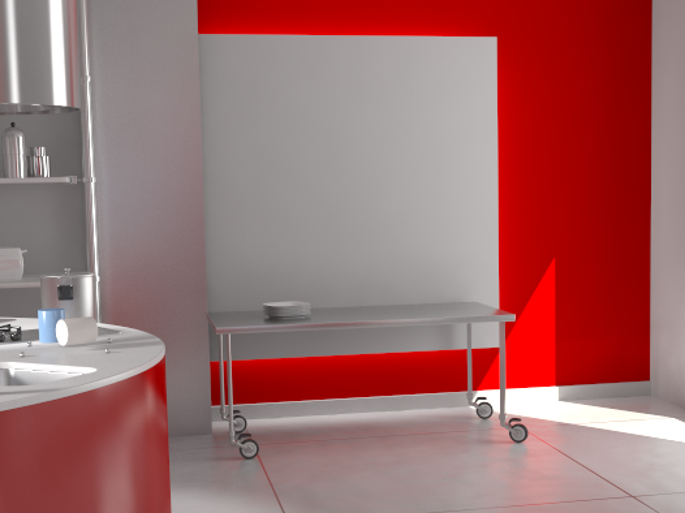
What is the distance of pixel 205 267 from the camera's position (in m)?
6.39

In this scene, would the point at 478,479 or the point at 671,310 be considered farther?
the point at 671,310

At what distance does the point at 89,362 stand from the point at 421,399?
12.9 ft

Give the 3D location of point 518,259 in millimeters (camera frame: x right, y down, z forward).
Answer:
(1088, 21, 7081)

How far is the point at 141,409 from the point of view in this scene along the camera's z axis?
3221mm

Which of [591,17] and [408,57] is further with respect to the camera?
[591,17]

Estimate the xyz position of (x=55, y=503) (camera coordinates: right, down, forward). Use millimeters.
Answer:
(-703, 606, 2840)

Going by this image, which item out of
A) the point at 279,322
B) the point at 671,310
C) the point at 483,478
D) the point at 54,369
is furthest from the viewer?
the point at 671,310

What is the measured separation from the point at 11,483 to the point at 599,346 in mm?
5082

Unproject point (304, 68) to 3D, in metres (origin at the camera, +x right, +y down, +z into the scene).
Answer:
(-0.21, -1.04, 6.49)

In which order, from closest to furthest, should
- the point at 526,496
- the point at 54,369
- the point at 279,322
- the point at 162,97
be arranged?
the point at 54,369
the point at 526,496
the point at 279,322
the point at 162,97

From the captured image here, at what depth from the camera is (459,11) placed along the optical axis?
22.7 ft

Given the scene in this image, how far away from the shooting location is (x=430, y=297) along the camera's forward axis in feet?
21.9

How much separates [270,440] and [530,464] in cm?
148

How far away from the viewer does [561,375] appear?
23.5 ft

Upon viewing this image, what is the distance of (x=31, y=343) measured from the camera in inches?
145

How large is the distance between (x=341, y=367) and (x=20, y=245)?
1.98 metres

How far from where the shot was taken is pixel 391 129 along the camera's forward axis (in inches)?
260

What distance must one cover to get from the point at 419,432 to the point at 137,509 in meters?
3.32

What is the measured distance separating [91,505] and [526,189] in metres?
4.59

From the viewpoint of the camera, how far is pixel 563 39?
705 cm

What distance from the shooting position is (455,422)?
6588 millimetres

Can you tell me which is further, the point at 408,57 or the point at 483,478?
the point at 408,57
